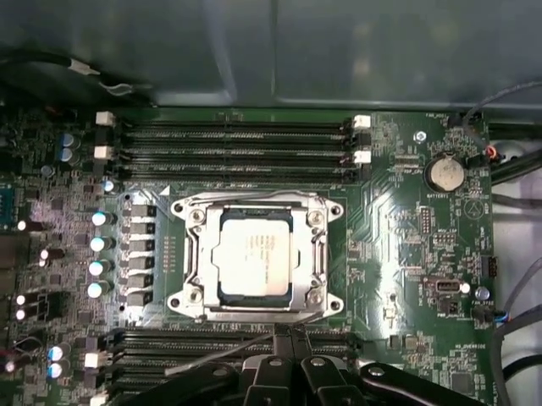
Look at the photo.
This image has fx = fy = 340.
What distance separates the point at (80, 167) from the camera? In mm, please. 204 millimeters
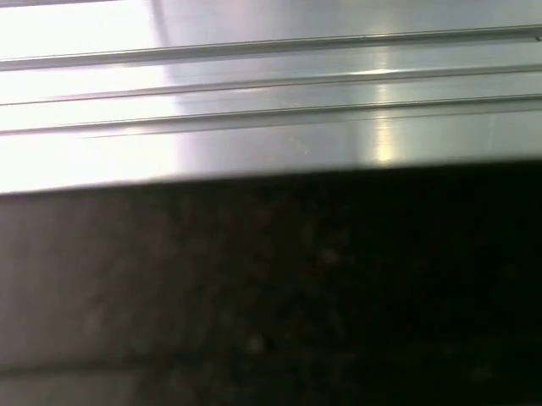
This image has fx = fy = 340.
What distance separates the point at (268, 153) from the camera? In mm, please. 188 millimeters
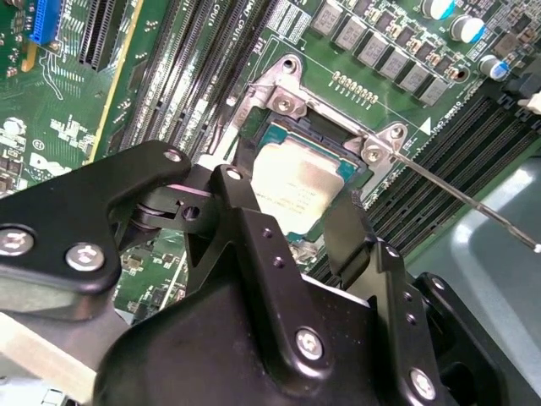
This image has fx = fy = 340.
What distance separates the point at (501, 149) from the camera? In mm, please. 148 millimeters
